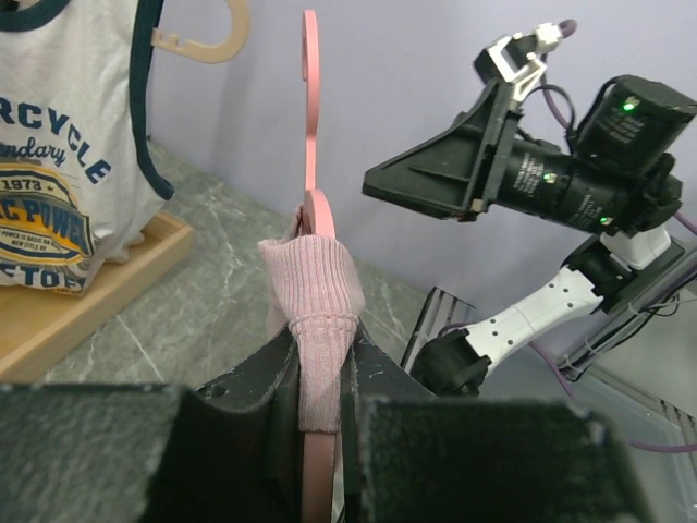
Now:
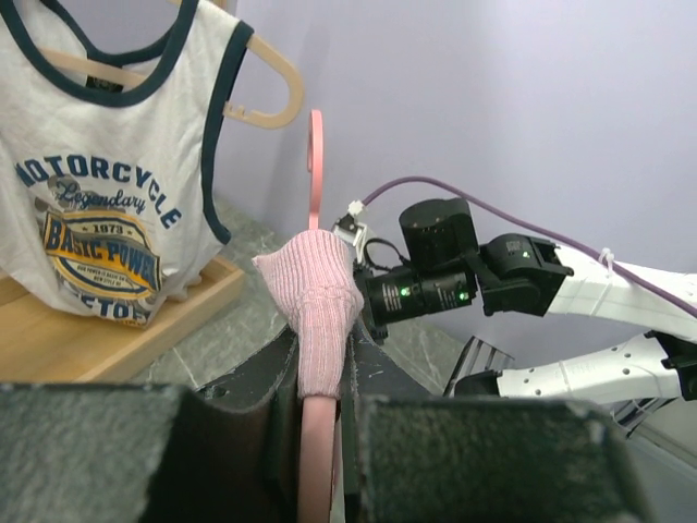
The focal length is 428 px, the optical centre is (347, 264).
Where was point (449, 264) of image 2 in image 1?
moved
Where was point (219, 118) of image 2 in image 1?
[147, 48]
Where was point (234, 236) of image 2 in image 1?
[179, 189]
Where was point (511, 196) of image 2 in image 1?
hidden
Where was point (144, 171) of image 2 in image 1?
[59, 115]
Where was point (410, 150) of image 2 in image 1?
[369, 91]
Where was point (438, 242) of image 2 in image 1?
moved
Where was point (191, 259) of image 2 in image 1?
[128, 218]
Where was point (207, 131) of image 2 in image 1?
[133, 65]
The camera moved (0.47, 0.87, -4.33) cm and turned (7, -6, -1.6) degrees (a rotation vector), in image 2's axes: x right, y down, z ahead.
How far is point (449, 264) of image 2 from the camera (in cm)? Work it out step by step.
Match in image 1: it moved, so can't triangulate
Depth by eye: about 42.9 cm
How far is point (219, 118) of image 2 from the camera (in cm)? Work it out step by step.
Match in image 1: (147, 48)
Lens distortion: small
Corrected for the turn = (147, 48) rotated by (-7, 6, 1.6) degrees = (213, 113)
Shift in x = 213 - 219 = -6 px, too small to triangulate
Depth by eye: about 48.4 cm
